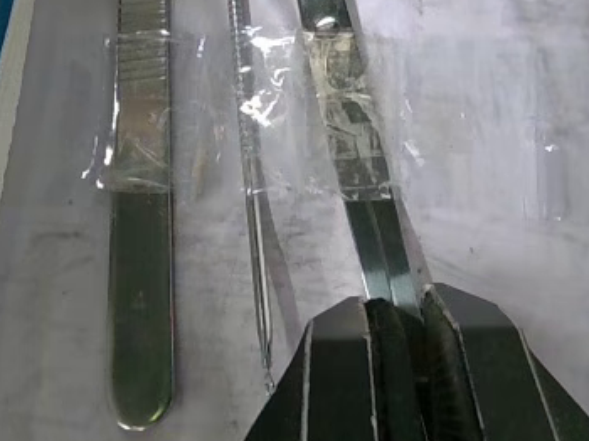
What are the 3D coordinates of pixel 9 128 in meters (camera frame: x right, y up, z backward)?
(-0.053, 0.017, -0.127)

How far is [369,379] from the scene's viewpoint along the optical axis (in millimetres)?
68

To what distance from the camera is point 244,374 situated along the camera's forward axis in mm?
116

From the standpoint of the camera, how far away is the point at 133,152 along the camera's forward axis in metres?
0.125

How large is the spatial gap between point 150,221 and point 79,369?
0.096ft

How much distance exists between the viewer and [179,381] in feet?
0.383

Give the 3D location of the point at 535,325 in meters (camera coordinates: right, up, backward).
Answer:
(0.044, -0.019, -0.118)

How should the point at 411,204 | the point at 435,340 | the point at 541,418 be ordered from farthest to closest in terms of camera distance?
the point at 411,204 > the point at 435,340 > the point at 541,418

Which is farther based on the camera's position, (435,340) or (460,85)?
(460,85)

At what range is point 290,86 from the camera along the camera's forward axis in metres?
0.125

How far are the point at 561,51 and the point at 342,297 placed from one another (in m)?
0.065

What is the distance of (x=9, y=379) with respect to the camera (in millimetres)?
117

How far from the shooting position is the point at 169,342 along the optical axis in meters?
0.118

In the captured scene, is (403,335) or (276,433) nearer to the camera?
(276,433)

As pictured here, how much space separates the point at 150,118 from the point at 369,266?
50 millimetres

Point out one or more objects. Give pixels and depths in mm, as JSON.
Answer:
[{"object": "thin probe", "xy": [251, 191], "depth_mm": 121}, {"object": "flat handle", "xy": [142, 258], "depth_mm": 121}]

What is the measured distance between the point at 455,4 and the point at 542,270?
5.4 centimetres

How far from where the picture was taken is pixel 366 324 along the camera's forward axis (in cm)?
8.2
